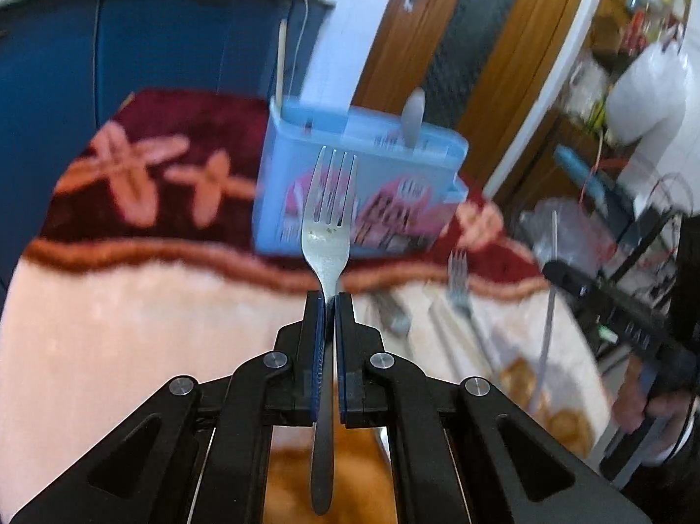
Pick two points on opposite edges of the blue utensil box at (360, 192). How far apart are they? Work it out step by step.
Actual size ~ 12.9 cm
Opposite edges: (354, 256), (370, 110)
Size in the image = sqrt((370 - 354)**2 + (256 - 110)**2) = 147 px
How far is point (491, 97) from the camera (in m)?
1.27
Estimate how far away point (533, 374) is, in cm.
21.8
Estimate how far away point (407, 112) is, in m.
0.24
